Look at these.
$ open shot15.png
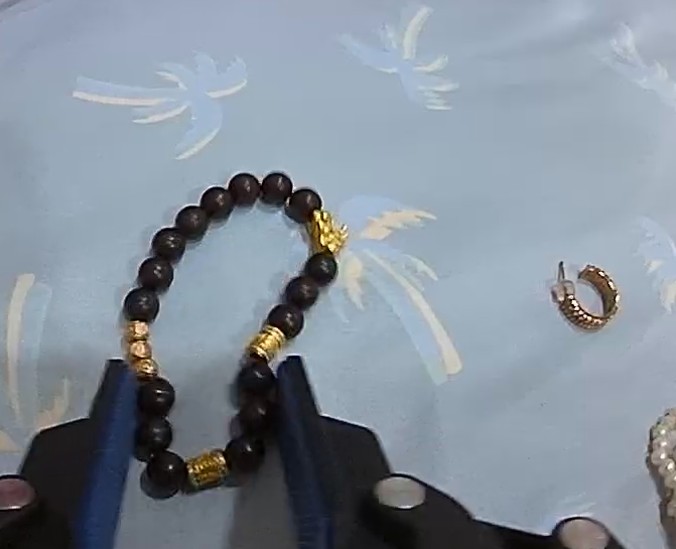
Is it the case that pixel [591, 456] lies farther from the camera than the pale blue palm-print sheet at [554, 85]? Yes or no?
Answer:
no
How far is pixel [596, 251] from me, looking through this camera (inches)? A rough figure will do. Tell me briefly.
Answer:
About 7 inches.
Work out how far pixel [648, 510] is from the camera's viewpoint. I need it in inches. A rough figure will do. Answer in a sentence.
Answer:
That's 5 inches.
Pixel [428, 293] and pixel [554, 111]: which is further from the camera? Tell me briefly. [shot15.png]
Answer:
Pixel [554, 111].
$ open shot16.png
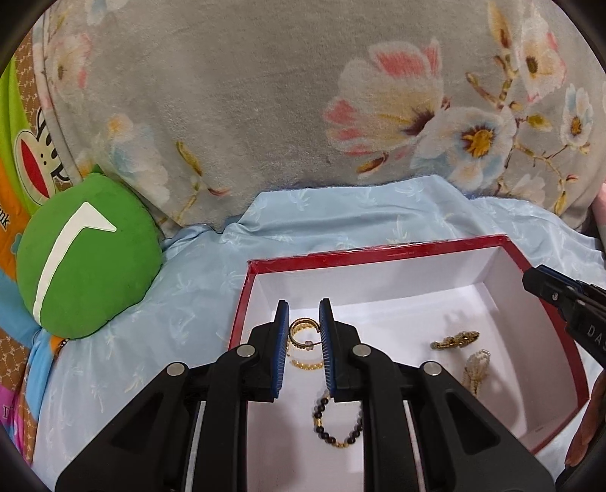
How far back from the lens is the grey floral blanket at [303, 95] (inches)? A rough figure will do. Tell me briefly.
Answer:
10 inches from the camera.
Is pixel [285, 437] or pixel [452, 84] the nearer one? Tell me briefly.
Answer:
Going with pixel [285, 437].
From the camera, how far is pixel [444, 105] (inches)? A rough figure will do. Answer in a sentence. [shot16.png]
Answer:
I'd say 10 inches.
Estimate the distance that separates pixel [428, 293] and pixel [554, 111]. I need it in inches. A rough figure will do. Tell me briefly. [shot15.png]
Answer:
Close to 4 inches.
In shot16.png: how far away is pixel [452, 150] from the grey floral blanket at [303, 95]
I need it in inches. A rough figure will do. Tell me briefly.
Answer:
Close to 10 inches.
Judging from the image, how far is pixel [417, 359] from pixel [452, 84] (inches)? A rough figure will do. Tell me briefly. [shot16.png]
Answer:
Approximately 14 inches.
